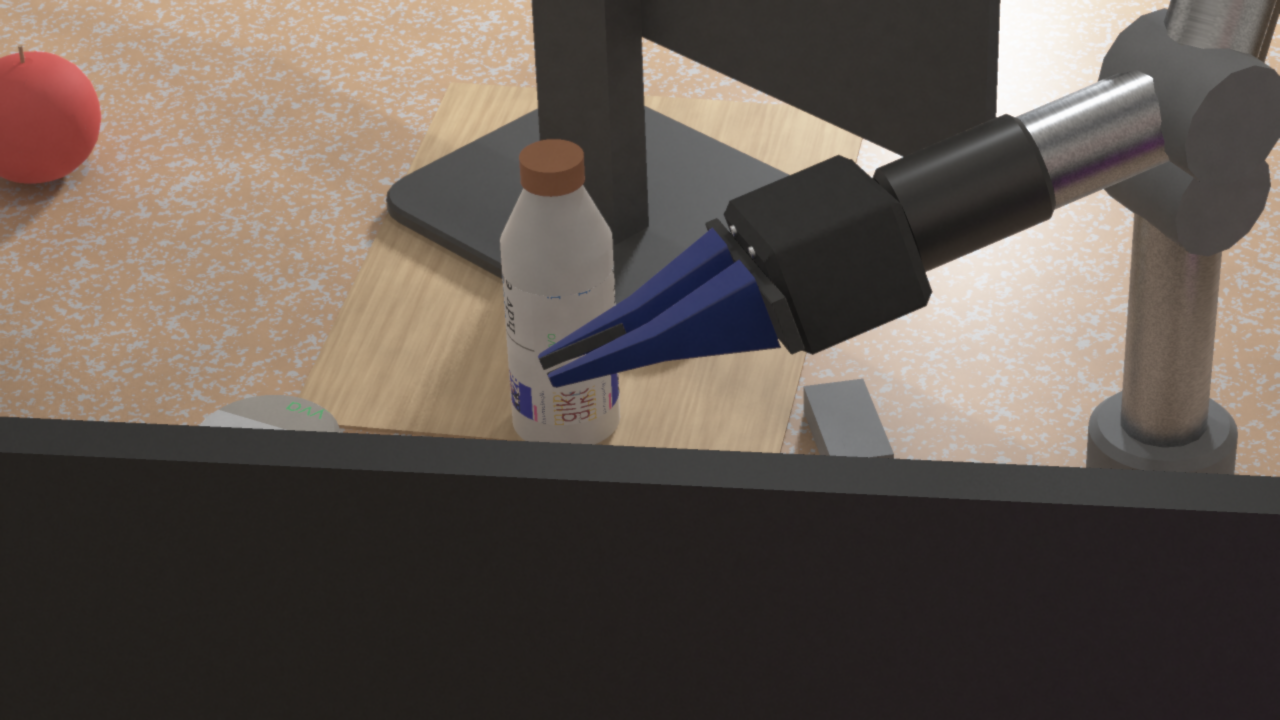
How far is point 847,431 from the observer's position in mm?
1489

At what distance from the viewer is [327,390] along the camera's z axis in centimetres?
155.5

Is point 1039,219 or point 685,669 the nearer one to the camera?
point 685,669

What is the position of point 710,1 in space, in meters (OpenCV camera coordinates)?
(0.035, -0.177, 1.539)

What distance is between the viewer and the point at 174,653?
1079mm

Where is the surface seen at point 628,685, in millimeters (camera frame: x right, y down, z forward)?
(-4, 111, 1061)

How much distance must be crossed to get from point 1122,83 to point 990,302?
369mm

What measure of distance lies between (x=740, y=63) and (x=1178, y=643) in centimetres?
58.8

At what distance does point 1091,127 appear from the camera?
123.5 cm

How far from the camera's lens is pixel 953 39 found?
4.676 ft

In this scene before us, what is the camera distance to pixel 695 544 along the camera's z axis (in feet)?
3.36

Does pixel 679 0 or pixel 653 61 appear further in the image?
pixel 653 61

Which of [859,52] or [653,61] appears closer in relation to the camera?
[859,52]

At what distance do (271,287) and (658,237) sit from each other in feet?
0.67

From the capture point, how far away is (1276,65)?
1.80 m

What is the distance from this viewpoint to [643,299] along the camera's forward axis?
1.25 meters

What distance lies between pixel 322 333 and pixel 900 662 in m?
0.62

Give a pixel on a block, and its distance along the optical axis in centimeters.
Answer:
(845, 420), 149.7 centimeters
